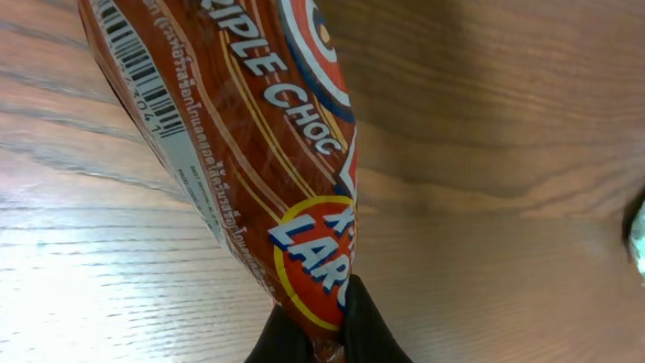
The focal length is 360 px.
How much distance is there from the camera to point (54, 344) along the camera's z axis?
0.151 metres

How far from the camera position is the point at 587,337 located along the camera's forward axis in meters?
0.395

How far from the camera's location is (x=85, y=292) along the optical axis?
151 millimetres

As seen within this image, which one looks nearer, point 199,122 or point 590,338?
point 199,122

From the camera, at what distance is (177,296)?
17.1cm

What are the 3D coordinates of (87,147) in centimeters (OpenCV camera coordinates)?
(-9.3, -1.3, 13.8)

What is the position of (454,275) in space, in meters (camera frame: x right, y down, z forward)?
(0.096, 0.069, 0.263)

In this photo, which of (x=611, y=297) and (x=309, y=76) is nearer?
(x=309, y=76)

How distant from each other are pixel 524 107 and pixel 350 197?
23.7 cm

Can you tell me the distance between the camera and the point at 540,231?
30.3 centimetres

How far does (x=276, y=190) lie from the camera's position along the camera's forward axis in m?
0.062

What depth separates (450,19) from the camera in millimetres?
206

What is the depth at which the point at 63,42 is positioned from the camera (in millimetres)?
127

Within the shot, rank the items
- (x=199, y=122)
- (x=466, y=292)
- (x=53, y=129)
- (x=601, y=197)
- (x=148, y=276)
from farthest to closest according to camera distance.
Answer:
(x=601, y=197)
(x=466, y=292)
(x=148, y=276)
(x=53, y=129)
(x=199, y=122)

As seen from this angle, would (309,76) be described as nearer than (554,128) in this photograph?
Yes

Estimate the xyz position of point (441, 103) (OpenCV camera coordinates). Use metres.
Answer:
(0.072, -0.047, 0.218)

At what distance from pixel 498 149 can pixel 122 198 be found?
234 millimetres

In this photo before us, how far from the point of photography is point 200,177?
63mm

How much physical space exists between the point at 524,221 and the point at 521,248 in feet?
0.077

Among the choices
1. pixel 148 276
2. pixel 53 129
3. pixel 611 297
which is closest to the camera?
pixel 53 129

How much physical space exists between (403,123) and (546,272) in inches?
8.84

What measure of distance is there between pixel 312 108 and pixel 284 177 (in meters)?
0.013

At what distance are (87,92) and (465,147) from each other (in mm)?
211
